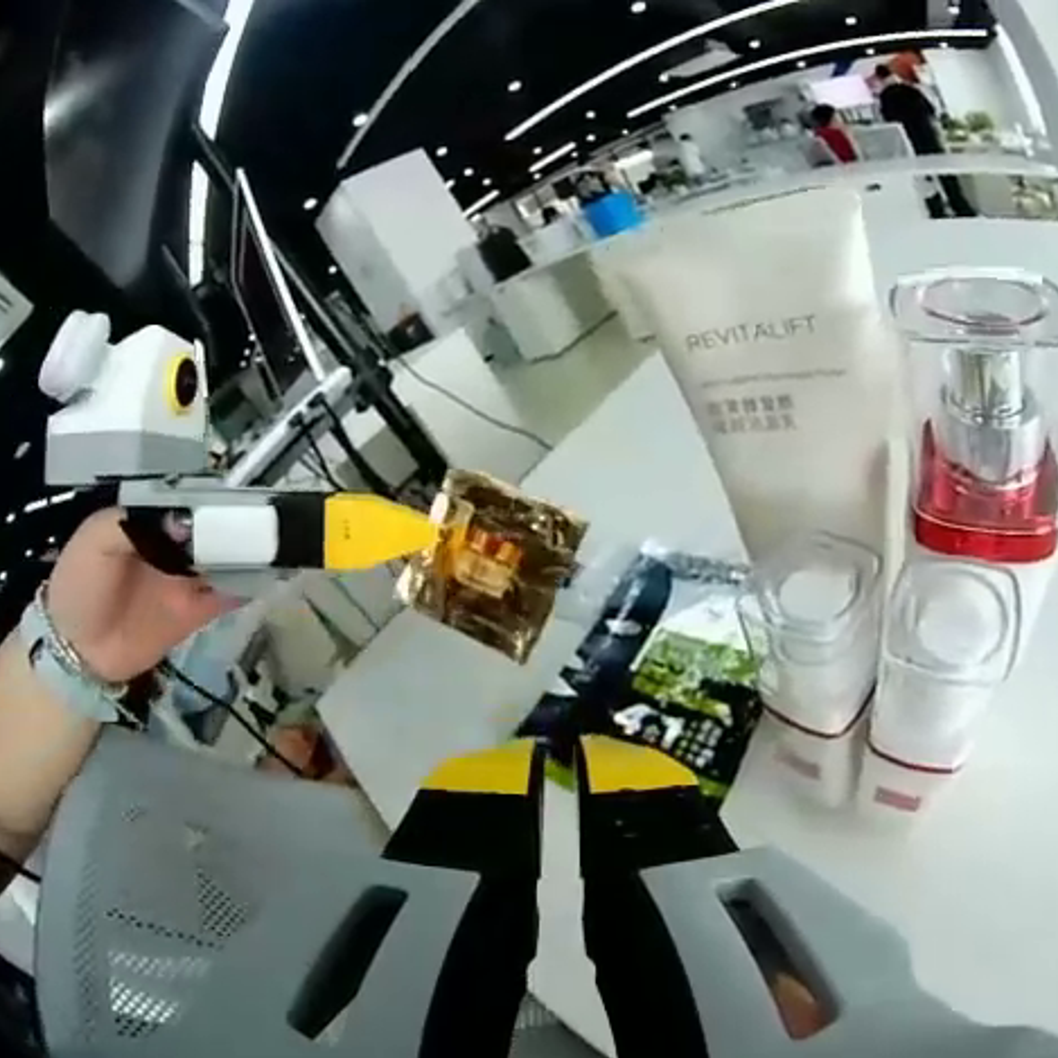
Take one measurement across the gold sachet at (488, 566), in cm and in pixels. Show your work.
Actual size ≈ 6.1 cm
Edges: (457, 630), (524, 495)
Size in pixels = √((524 − 457)² + (630 − 495)²) = 151 px
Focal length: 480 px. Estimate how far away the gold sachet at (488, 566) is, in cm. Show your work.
Distance from the camera = focal length × actual size ÷ size in pixels = 480 × 6.1 ÷ 151 = 19.4 cm
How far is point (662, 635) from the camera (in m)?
0.244
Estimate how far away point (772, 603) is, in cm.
9.1
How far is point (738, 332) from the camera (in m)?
0.093
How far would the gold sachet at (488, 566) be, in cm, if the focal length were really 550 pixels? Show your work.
Distance from the camera = focal length × actual size ÷ size in pixels = 550 × 6.1 ÷ 151 = 22.2 cm
